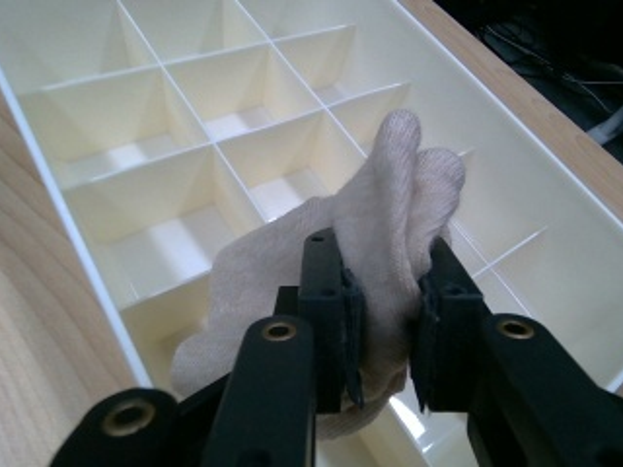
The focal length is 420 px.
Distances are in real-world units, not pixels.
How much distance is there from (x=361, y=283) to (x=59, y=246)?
0.598ft

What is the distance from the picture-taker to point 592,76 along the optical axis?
60.50 inches

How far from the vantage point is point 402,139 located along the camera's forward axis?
0.276 ft

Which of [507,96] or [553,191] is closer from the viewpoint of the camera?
[553,191]

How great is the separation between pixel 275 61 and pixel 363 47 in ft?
0.206

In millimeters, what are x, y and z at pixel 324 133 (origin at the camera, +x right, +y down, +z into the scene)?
(7, -55, 231)

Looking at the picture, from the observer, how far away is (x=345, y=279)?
84 millimetres

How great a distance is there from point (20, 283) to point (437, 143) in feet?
0.740

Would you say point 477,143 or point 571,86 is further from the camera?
point 571,86

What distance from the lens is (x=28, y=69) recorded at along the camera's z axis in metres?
0.233

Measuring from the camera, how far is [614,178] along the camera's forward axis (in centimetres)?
31.8

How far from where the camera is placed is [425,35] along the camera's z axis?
9.08 inches

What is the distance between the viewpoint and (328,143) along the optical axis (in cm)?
23.3

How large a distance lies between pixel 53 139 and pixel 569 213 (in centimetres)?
25.7

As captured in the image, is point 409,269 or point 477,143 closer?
point 409,269

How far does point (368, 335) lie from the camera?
3.28 inches

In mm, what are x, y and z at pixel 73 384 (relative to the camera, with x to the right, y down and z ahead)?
(-99, 63, 181)
